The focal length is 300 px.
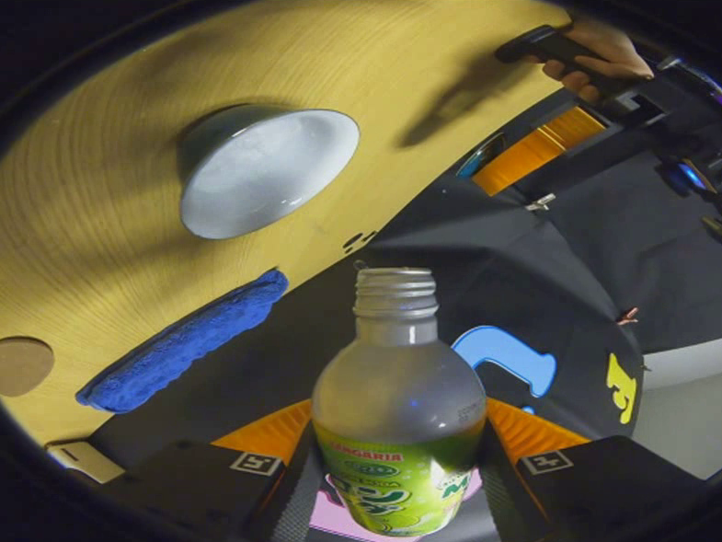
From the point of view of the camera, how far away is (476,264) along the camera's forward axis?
1.965ft

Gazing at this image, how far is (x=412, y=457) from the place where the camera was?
69mm

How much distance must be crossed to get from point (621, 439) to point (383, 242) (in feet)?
2.03

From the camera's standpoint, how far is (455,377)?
0.267 ft

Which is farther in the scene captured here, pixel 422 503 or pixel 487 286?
pixel 487 286

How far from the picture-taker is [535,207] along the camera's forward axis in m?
0.61

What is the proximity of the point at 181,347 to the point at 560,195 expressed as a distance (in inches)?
33.69

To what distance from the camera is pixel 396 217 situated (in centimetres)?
66.6

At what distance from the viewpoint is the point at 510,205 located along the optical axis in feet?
2.06

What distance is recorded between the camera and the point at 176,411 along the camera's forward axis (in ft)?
1.25

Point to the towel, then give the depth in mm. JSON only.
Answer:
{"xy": [181, 344], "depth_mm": 298}

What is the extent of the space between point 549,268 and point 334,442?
2.225ft

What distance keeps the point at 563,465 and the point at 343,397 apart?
0.07 m

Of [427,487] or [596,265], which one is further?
[596,265]

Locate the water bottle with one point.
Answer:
(397, 409)

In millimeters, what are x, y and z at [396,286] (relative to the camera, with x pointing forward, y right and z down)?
(89, 11, 5)

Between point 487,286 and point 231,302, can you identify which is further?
point 487,286

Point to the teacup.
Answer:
(264, 171)

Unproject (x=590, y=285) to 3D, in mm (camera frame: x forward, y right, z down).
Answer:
(581, 580, 33)

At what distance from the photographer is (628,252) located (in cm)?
52.7
